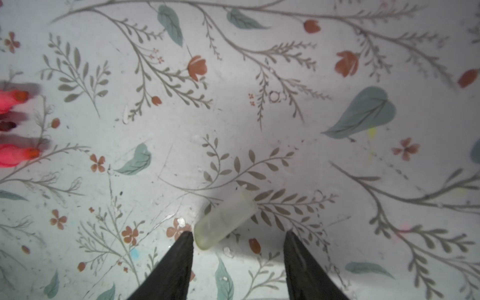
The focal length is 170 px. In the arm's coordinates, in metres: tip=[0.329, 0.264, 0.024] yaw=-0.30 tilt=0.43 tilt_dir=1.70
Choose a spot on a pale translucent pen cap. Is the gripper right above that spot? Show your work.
Pale translucent pen cap: at (237, 207)
Going straight down, the gripper lands at: (238, 234)
Offset right in the picture ≈ -0.001 m
Offset up in the picture ≈ 0.016 m
Picture right, in the arm's axes = (cos(yaw), sin(yaw)) = (cos(-0.30), sin(-0.30)) = (0.955, -0.296)
Picture up, in the arm's axes = (-sin(yaw), cos(yaw)) = (0.296, 0.955)
Move = offset right * picture right + offset up * picture up = -0.001 * (0.955, -0.296) + 0.016 * (0.296, 0.955) = (0.004, 0.016) m
Goal = tip + move = (0.329, 0.264) + (0.004, 0.016) = (0.333, 0.280) m
Length of the move = sqrt(0.004^2 + 0.016^2) = 0.016 m
Lined up (within 0.02 m)? 0.016 < 0.02, so yes
